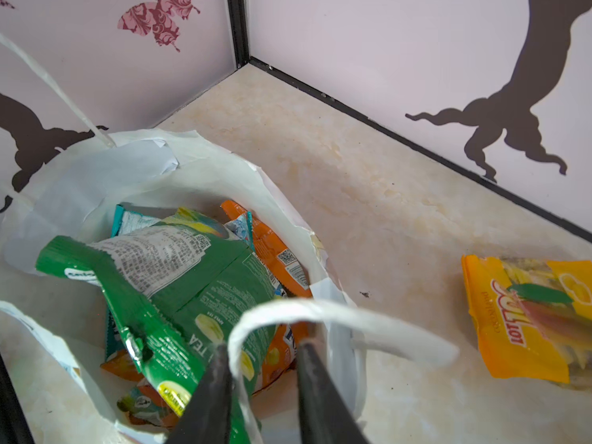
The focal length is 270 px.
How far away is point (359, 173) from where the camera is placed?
0.516 m

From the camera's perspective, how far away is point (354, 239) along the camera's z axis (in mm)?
449

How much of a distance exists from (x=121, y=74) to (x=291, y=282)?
548mm

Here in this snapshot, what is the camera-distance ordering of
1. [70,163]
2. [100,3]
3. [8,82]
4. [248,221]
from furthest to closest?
[100,3] > [8,82] > [248,221] > [70,163]

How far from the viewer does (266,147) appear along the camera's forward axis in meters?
0.538

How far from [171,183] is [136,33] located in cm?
45.2

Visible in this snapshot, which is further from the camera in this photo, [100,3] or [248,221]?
[100,3]

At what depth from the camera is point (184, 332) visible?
126mm

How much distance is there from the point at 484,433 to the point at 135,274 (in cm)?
40.9

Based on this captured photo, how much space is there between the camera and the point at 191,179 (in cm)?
24.1

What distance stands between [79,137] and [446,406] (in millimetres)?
747

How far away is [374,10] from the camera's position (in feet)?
1.552

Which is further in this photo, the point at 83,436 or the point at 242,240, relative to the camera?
the point at 83,436

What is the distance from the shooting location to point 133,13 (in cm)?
45.6

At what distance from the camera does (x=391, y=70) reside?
0.524 meters

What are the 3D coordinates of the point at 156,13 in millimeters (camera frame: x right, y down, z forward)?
(-285, -399, 488)

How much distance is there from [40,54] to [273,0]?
1.541ft

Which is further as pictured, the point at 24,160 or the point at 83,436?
the point at 24,160

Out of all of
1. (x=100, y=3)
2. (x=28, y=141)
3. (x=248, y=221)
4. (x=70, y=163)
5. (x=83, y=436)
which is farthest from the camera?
(x=28, y=141)

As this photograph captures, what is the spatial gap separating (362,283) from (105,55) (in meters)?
0.606

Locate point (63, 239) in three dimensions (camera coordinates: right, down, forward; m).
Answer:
(-0.119, 0.009, 0.123)

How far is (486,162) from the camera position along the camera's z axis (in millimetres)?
529

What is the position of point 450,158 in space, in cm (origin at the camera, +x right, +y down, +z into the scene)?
(30.0, -12.0, 56.1)
